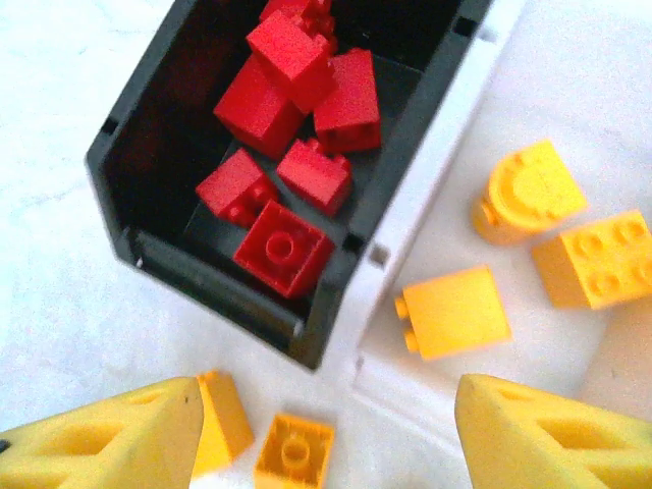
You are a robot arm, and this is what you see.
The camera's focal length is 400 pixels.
In the wrist view, how should the gripper be shifted to sit in line with the white container at (413, 214)? Measure in cm. Use signs: + is left and up.
[-2.9, 2.2]

Need depth of the white container at (413, 214) from the camera. Measure in cm.
13.6

Is the gripper currently to the right of the black container at (205, 280), so that it must move left?
Yes

How far away along the pointing direction is the black container at (205, 280) from the gripper fingertips? Measure in cm.
9.2

